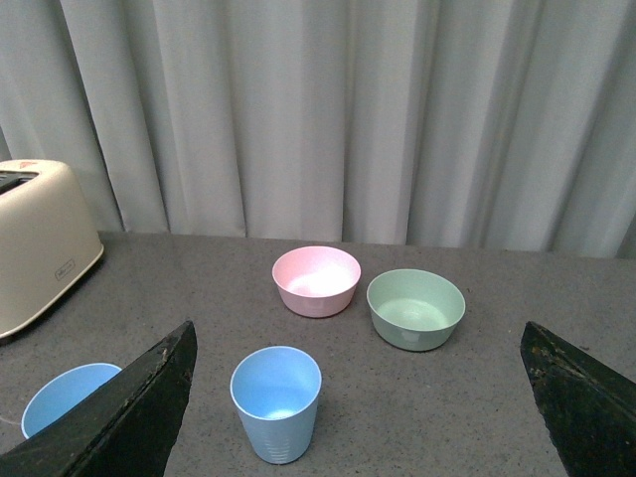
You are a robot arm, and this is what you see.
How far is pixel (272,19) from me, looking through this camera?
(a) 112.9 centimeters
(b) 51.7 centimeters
(b) 51.7 centimeters
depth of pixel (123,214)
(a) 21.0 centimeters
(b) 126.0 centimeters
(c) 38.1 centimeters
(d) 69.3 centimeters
(d) 69.3 centimeters
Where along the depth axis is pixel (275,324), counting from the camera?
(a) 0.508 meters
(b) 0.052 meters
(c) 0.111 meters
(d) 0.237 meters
(a) 0.508 meters
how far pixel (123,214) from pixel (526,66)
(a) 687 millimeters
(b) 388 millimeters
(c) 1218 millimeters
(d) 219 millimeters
(a) 687 millimeters
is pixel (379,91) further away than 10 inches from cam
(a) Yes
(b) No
(a) Yes
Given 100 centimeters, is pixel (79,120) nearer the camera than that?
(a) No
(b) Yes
(b) Yes
